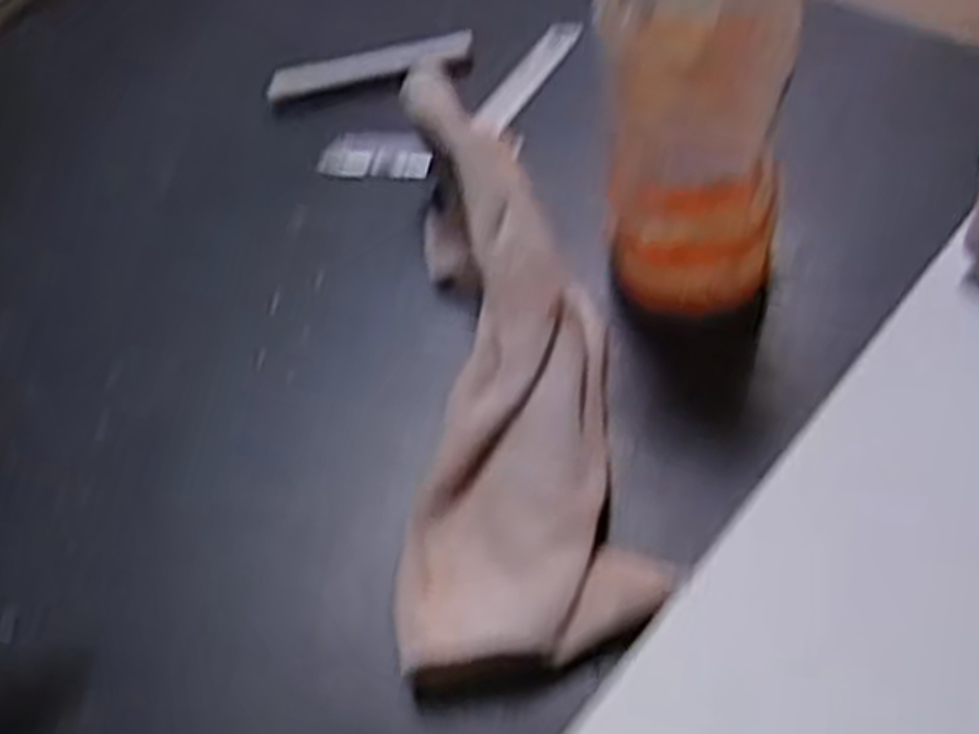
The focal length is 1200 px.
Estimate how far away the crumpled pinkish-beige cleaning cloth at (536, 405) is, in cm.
52.2
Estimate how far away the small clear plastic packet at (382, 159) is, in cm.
62.6
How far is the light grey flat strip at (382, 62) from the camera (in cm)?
64.2
